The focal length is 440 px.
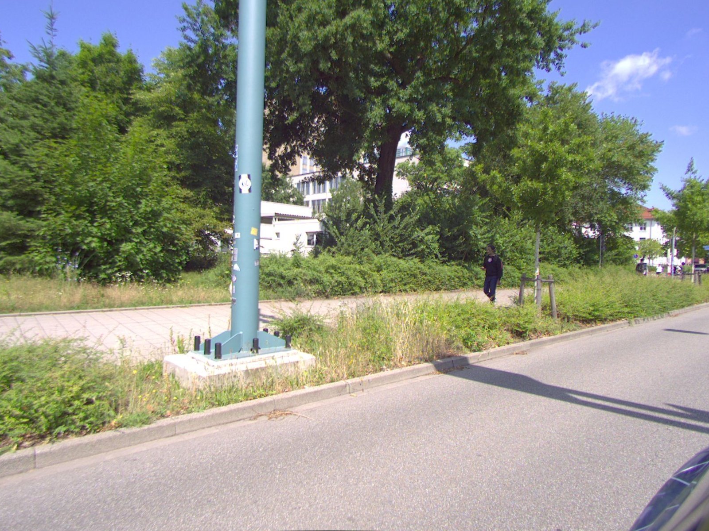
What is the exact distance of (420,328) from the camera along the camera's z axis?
6893 mm

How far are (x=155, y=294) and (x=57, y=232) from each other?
340cm

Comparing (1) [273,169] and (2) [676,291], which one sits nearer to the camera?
(2) [676,291]

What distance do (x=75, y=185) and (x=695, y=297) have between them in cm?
2049

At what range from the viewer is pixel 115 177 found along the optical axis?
464 inches

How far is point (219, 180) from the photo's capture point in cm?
2091

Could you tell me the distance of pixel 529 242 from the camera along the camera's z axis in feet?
73.7

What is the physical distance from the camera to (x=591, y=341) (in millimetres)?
8714

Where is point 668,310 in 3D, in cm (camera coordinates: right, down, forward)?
(901, 126, 1318)

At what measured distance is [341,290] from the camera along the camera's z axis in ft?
44.4

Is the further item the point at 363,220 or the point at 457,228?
the point at 457,228

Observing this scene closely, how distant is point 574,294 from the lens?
434 inches

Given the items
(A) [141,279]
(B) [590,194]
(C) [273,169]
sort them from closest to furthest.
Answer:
(A) [141,279] < (C) [273,169] < (B) [590,194]

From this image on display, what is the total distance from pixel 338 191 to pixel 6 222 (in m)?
48.6

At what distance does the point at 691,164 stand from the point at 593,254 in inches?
399

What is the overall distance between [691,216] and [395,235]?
12674 millimetres

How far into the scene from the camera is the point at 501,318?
8.65 metres

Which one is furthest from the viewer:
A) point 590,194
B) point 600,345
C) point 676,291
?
point 590,194

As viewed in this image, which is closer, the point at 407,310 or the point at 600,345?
the point at 407,310

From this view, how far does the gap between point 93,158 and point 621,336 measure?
1404 cm

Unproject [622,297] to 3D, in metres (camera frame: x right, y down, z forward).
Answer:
(7.17, 0.83, 12.20)

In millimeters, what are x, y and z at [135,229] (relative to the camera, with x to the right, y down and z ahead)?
(-6105, -973, 11925)

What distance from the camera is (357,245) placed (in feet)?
49.5
